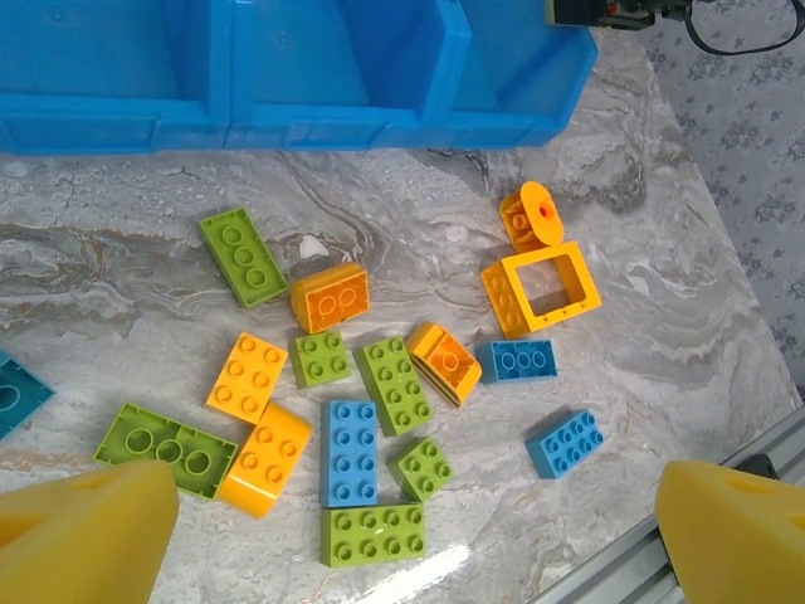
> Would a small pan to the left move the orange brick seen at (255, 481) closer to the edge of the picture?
No.
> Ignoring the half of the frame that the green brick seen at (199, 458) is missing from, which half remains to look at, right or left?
Left.
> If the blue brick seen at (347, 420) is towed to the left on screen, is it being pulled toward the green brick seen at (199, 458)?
Yes.
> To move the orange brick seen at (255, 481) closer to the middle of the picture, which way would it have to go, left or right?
Right.
